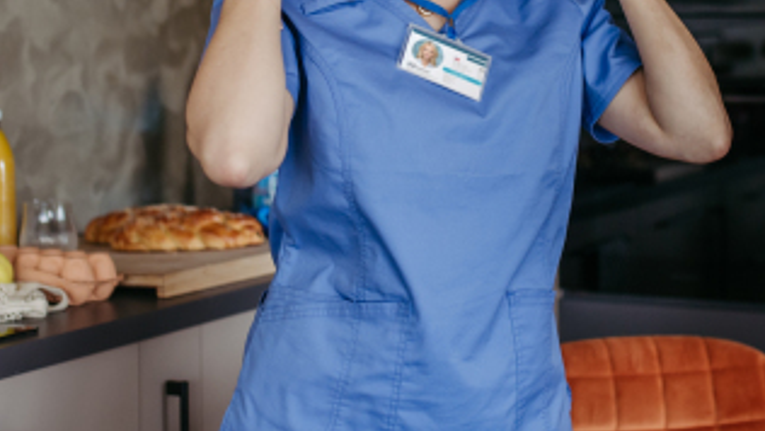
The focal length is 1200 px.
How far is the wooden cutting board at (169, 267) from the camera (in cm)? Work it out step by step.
Edge pixels: (88, 251), (269, 247)
True size: about 30.7 cm
Size in pixels = sqrt((269 - 88)^2 + (251 - 247)^2) = 181 px
Distance = focal length * true size / size in pixels = 1200 * 30.7 / 181 = 203.5 cm
